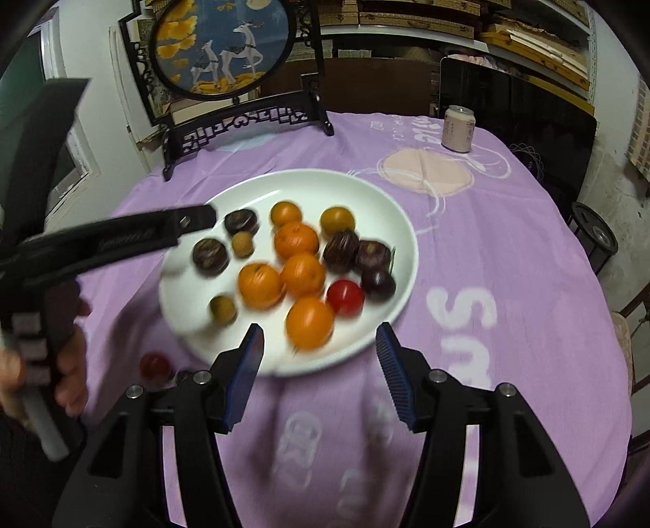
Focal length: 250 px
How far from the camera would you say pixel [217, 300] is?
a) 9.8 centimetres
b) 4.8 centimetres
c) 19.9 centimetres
c
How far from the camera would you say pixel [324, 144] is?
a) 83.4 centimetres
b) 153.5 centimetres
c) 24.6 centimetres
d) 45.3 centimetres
d
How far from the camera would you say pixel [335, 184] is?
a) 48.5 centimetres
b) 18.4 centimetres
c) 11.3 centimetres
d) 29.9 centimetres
d
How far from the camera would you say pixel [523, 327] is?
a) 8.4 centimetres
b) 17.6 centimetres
b
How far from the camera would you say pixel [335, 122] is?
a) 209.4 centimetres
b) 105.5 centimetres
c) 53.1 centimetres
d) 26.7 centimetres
c
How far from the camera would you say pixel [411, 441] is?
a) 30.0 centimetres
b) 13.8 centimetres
b
